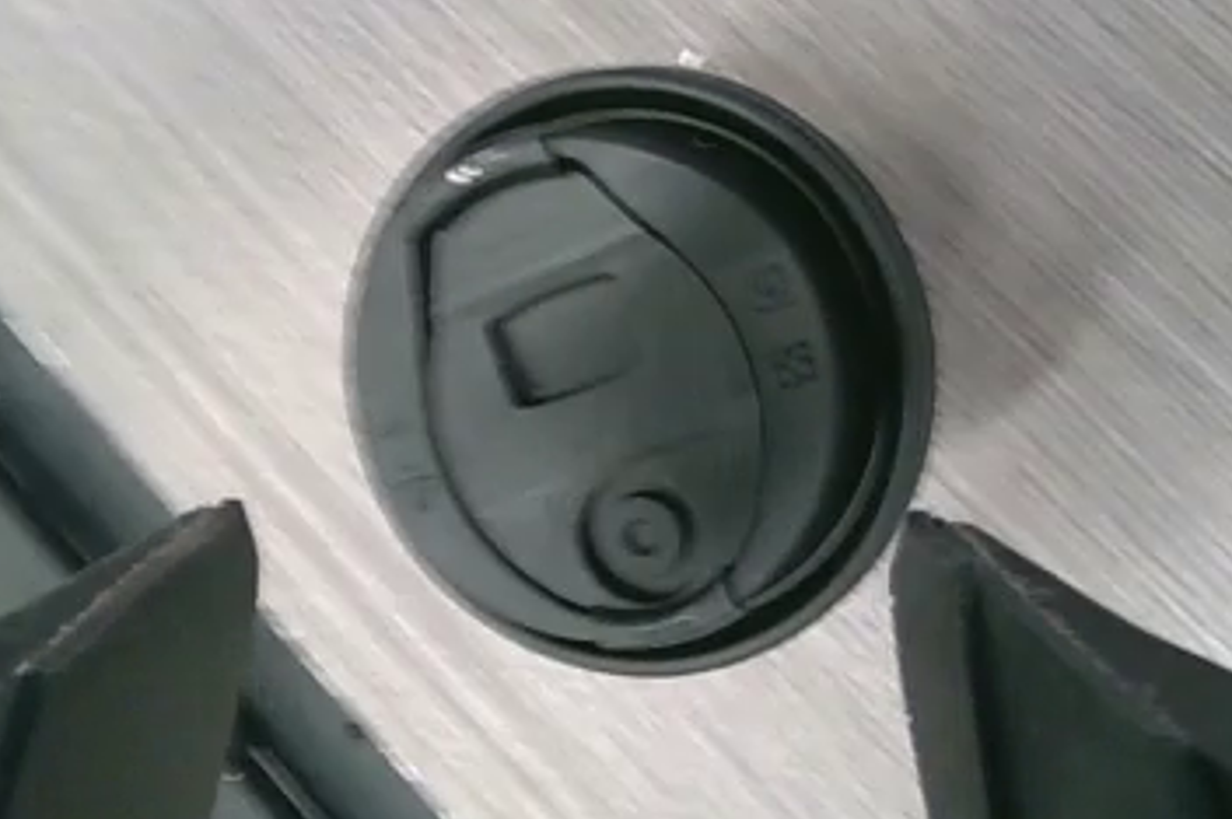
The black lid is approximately 8.1 cm in width.
